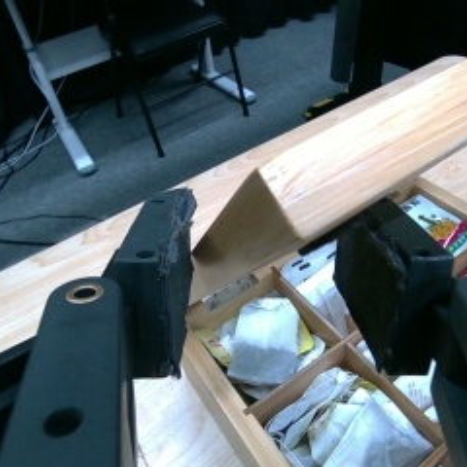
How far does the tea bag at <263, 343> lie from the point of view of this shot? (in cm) 25.9 cm
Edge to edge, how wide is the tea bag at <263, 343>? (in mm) 38 mm
